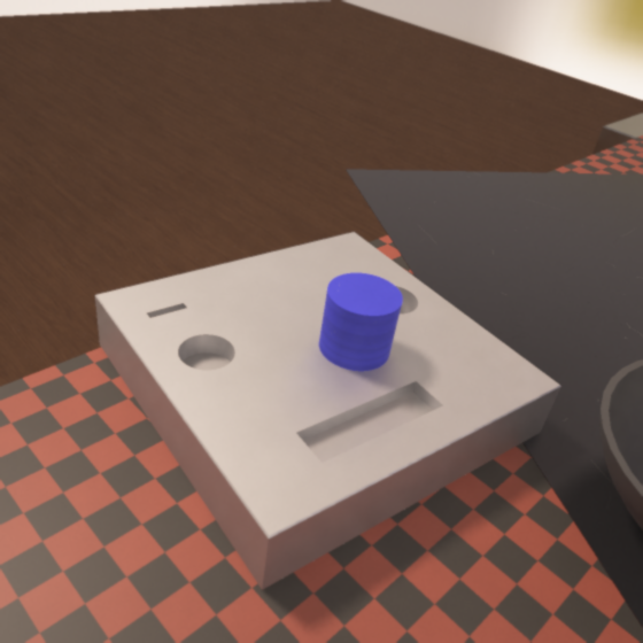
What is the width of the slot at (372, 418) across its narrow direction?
16 millimeters.
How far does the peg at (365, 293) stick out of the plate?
28 millimeters.
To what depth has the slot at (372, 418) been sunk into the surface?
6 millimeters.
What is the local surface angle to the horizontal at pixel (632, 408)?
55 degrees.
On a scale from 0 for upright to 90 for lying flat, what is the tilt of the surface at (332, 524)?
0 degrees.
